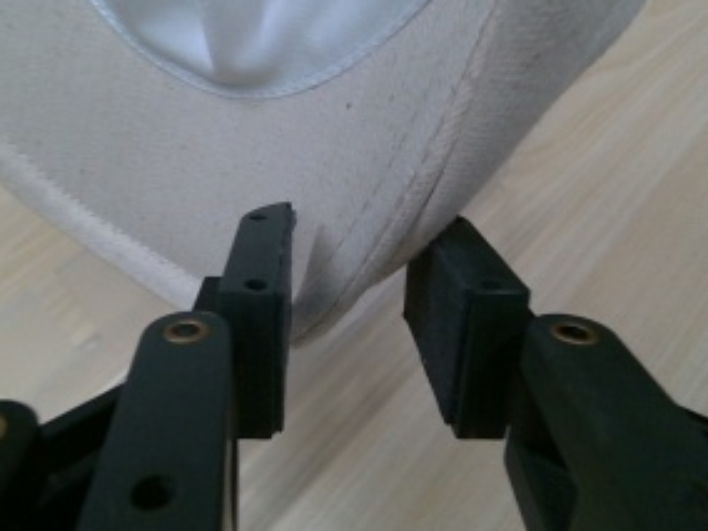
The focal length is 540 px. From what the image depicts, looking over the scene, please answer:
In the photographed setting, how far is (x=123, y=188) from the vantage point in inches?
7.00

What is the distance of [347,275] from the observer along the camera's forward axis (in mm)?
103

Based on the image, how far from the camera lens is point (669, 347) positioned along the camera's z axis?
0.214m

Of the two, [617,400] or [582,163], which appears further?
[582,163]

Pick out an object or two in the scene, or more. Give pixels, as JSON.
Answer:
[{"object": "cap", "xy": [287, 140]}]

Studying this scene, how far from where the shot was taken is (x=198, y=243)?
0.557 ft

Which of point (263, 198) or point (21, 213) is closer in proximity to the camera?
point (263, 198)

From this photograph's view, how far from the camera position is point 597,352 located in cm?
7.3

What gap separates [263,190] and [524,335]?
9.6cm

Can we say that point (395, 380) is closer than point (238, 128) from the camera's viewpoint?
No

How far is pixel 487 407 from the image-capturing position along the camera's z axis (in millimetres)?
87

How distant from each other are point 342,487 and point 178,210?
11.2 cm

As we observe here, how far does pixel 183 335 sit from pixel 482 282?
4.5 centimetres

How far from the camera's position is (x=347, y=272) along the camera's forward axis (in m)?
0.103

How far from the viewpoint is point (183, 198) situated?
0.171 metres

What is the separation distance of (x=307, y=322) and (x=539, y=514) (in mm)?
60

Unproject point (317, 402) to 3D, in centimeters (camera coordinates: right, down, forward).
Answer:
(-1.5, 5.4, 21.4)

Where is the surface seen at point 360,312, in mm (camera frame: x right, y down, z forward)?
(2, 20, 237)
